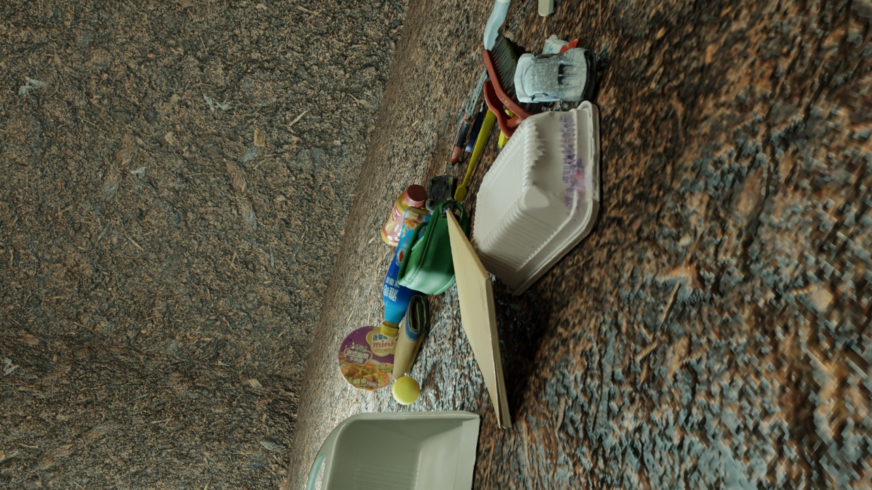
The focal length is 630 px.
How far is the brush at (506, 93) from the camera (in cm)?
71.0
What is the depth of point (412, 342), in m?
0.982
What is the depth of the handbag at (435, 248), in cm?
90.0
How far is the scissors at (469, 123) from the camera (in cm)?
93.6
